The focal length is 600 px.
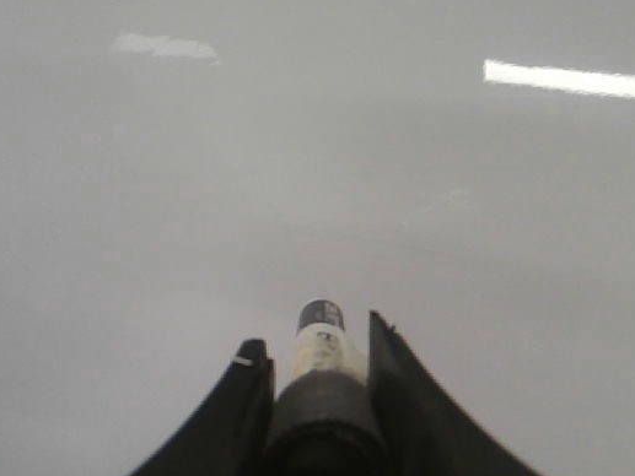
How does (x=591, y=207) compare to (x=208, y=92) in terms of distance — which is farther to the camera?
(x=208, y=92)

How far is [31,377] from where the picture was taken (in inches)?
14.61

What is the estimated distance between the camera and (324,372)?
3.87 inches

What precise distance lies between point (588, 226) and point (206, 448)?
220mm

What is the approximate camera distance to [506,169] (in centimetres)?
26.0

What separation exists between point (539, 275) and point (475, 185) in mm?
47

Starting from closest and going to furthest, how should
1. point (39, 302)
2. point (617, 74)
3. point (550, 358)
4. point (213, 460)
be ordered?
1. point (213, 460)
2. point (617, 74)
3. point (550, 358)
4. point (39, 302)

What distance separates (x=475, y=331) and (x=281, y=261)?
0.098 m

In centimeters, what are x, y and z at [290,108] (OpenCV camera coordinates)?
(-1.3, -6.2, 28.6)

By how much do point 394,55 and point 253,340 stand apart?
0.583ft

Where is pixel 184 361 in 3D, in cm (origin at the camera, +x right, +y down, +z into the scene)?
(-7.2, 6.7, 33.2)

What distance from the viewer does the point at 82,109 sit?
323 millimetres

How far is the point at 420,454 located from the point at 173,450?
0.031 meters

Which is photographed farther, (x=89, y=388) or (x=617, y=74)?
(x=89, y=388)

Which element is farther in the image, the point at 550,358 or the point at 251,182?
the point at 251,182

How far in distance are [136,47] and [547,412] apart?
263mm

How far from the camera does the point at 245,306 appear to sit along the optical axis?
1.028ft

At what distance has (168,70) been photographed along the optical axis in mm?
302

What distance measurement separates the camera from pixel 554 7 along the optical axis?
0.244m

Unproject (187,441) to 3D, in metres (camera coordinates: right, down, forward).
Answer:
(-0.017, 0.026, 0.079)

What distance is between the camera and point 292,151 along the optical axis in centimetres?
28.9

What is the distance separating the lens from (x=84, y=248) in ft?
1.113

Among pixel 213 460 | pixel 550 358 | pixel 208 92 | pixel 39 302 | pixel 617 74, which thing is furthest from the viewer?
pixel 39 302
